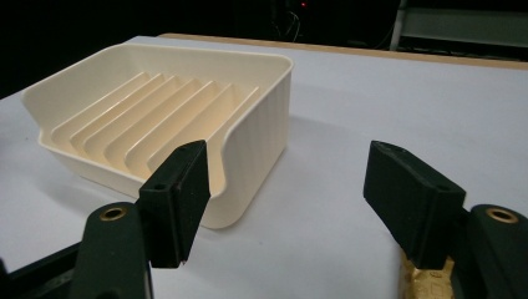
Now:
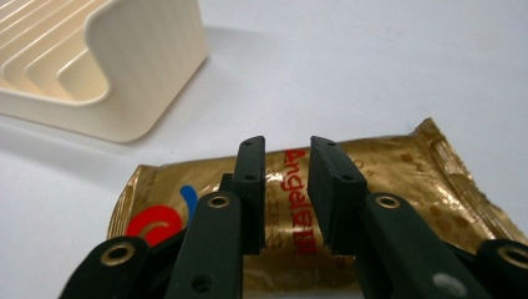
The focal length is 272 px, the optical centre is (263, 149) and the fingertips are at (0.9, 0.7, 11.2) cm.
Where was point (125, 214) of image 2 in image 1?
out of view
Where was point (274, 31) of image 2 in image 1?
[345, 125]
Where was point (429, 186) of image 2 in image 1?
out of view
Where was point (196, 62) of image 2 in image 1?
[278, 153]
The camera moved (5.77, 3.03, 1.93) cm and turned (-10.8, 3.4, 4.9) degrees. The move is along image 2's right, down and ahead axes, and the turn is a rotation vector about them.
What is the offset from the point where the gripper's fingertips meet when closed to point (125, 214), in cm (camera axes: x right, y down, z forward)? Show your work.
Same point in image 1: out of view, so can't triangulate
Depth by eye ≈ 13.8 cm
Right of the camera = (x - centre x) × depth / focal length = (125 - 263) × 13.8 / 272 = -7.0 cm
Down from the camera = (y - centre y) × depth / focal length = (214 - 149) × 13.8 / 272 = 3.3 cm
From the fingertips = (right, down, depth) - fingertips = (-7.0, 3.3, 13.8) - (0.9, 0.7, 11.2) = (-7.9, 2.6, 2.6) cm
Would the fingertips close on that exact spot? no
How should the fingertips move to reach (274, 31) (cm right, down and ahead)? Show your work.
Same point in image 1: (345, 125)
Lens distortion: small
With the camera's turn undone = (345, 125) rotated by (10.8, -3.4, -4.9) degrees = (326, 66)
Parallax in x = 326 - 274 = 52 px
Pixels from centre = 326 - 263 = 63 px
Depth = (focal length × move right - pixels from centre × move ahead) / parallax = (272 × 5.77 - 63 × 1.93) / 52 = (1569.44 - 121.59) / 52 = 1447.85 / 52 = 27.8 cm
Right of the camera = (x - centre x) × depth / focal length = (274 - 263) × 27.8 / 272 = 1.1 cm
Down from the camera = (y - centre y) × depth / focal length = (31 - 149) × 27.8 / 272 = -12.1 cm
From the fingertips = (right, down, depth) - fingertips = (1.1, -12.1, 27.8) - (0.9, 0.7, 11.2) = (0.2, -12.8, 16.6) cm
Would the fingertips close on that exact spot? no
